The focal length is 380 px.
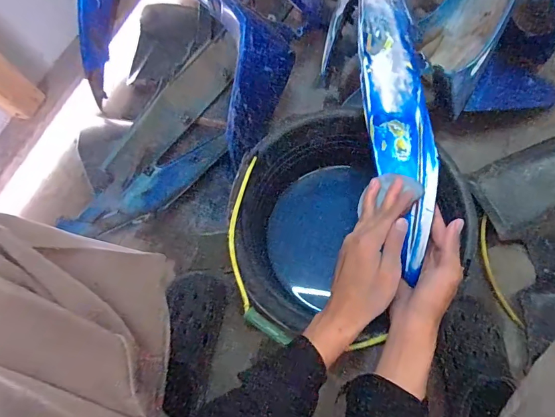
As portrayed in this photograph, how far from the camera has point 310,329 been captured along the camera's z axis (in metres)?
0.410

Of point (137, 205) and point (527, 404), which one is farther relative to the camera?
point (137, 205)

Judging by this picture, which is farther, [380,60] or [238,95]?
[238,95]

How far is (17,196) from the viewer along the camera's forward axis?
2.681 ft

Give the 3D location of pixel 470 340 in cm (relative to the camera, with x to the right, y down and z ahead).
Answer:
(32.8, 22.1, 61.4)

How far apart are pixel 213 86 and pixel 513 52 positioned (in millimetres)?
618

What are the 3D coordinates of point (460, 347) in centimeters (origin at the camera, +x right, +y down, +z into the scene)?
(31.3, 23.3, 61.9)

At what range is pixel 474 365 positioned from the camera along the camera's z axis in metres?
0.598

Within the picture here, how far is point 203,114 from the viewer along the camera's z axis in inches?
33.03

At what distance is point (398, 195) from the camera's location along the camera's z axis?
44.0 centimetres

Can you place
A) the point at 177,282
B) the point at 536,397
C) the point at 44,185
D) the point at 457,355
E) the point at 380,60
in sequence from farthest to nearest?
the point at 44,185 → the point at 177,282 → the point at 457,355 → the point at 380,60 → the point at 536,397

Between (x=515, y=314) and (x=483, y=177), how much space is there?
0.859 feet

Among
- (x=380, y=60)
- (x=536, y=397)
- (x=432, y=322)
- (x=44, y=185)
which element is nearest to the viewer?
(x=432, y=322)

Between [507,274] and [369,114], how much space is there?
440mm

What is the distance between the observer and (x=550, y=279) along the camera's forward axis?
65.3 cm

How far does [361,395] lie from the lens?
0.425m

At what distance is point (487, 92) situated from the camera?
2.238 ft

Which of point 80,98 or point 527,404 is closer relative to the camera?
point 527,404

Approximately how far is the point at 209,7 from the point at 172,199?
372mm

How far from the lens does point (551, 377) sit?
418mm

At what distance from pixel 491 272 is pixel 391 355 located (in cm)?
39.9

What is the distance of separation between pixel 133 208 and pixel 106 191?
5.8 cm

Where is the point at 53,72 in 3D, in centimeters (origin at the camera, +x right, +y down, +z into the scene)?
(-45.1, -28.5, 83.2)
